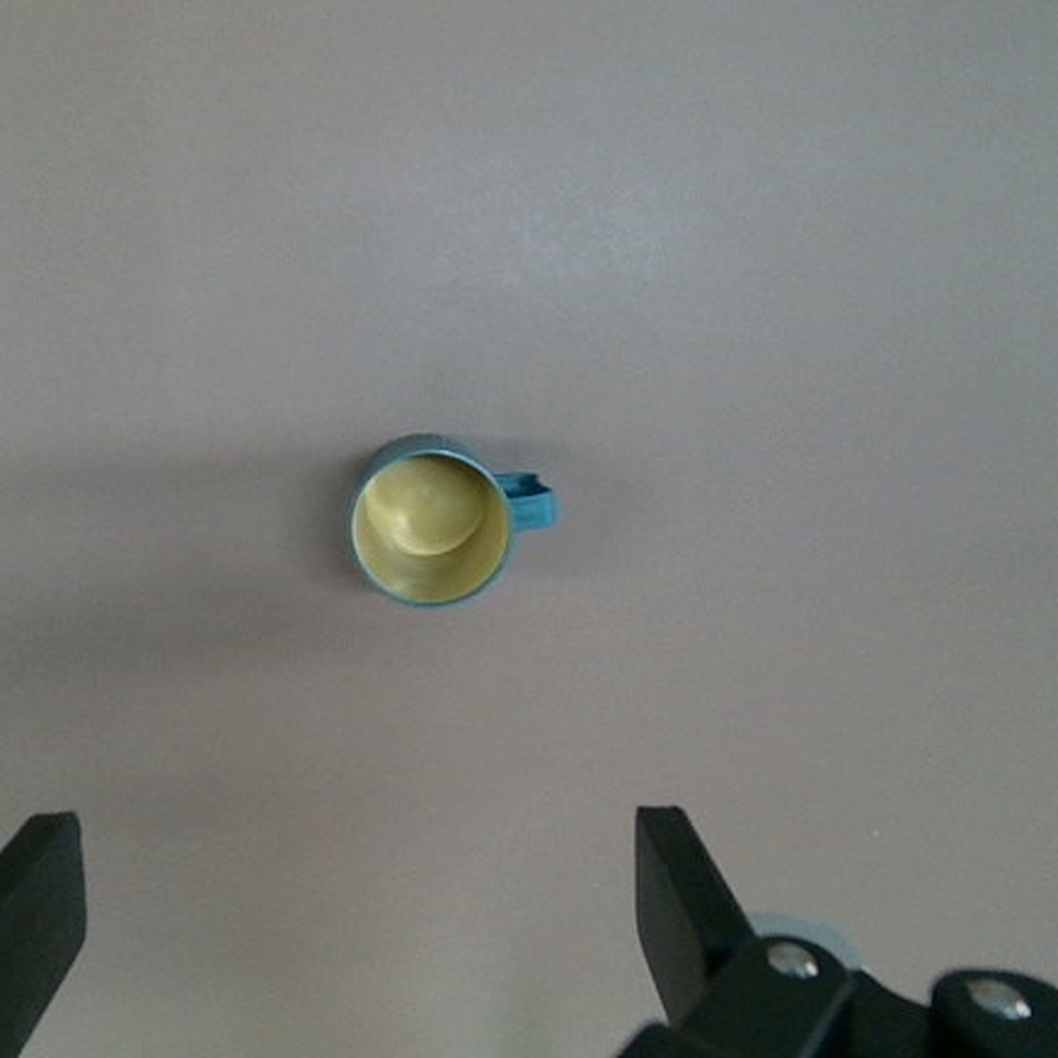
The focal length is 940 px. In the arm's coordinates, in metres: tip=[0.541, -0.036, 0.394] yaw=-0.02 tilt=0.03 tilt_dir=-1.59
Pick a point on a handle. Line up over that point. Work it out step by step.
Handle: pixel (531, 502)
Spot straight below the gripper: (397, 486)
Offset right in the picture ≈ 0.070 m
Offset up in the picture ≈ 0.000 m
Picture right, in the arm's axes = (cos(yaw), sin(yaw)) = (cos(-0.02), sin(-0.02)) = (1.000, -0.020)
Picture up, in the arm's axes = (-sin(yaw), cos(yaw)) = (0.020, 1.000)
Move = offset right × picture right + offset up × picture up = 0.070 × (1.000, -0.020) + 0.000 × (0.020, 1.000) = (0.070, -0.001) m
Goal = tip + move = (0.541, -0.036) + (0.070, -0.001) = (0.611, -0.037) m
Distance to move = √(0.070² + (-0.001)²) = 0.070 m
Lined up before the move (within 0.02 m)? 0.070 ≥ 0.02, so no
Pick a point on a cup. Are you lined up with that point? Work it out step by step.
Cup: pixel (434, 524)
Spot straight below the gripper: (397, 486)
Offset right in the picture ≈ 0.021 m
Offset up in the picture ≈ -0.022 m
Picture right, in the arm's axes = (cos(yaw), sin(yaw)) = (cos(-0.02), sin(-0.02)) = (1.000, -0.020)
Picture up, in the arm's axes = (-sin(yaw), cos(yaw)) = (0.020, 1.000)
Move = offset right × picture right + offset up × picture up = 0.021 × (1.000, -0.020) + (-0.022) × (0.020, 1.000) = (0.021, -0.022) m
Goal = tip + move = (0.541, -0.036) + (0.021, -0.022) = (0.562, -0.058) m
Distance to move = √(0.021² + (-0.022)²) = 0.030 m
Lined up (within 0.02 m)? 0.030 ≥ 0.02, so no
